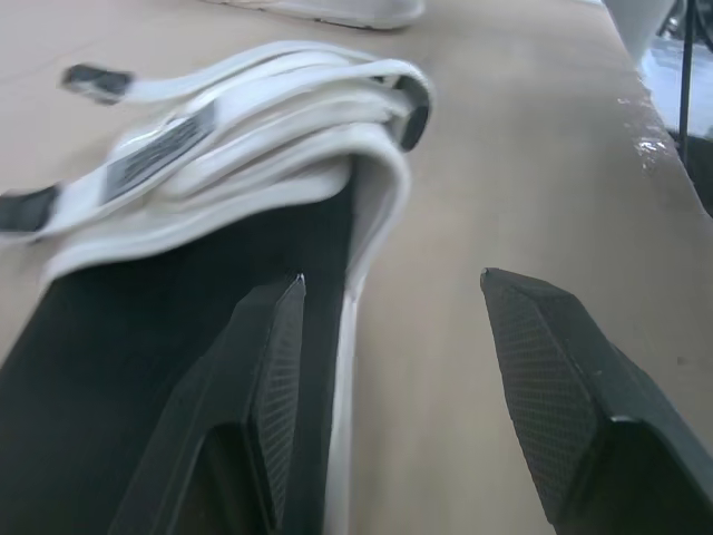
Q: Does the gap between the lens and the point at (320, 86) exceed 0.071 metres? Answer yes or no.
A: Yes
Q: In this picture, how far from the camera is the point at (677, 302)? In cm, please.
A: 17.3 centimetres or so.
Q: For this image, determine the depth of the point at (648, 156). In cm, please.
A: 25.5 centimetres from the camera.
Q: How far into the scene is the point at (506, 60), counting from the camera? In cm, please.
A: Around 33.5 centimetres.
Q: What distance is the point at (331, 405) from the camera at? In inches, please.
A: Approximately 5.0 inches.
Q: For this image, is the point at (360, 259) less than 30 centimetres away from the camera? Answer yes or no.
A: Yes
